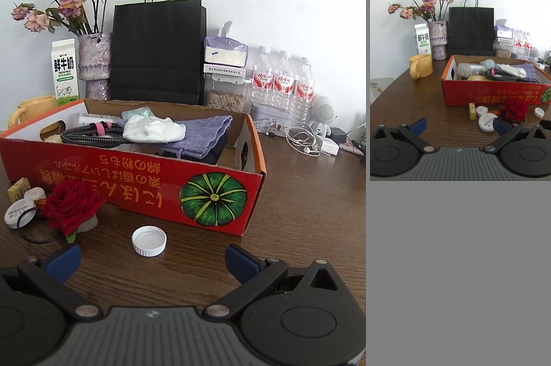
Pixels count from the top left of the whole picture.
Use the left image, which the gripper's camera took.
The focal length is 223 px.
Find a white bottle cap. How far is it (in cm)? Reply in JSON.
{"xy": [149, 241], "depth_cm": 19.0}
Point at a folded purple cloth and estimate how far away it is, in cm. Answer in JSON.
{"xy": [201, 133], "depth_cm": 25.5}
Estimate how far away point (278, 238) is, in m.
0.201
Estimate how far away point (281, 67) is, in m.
0.459
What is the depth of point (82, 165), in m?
0.215
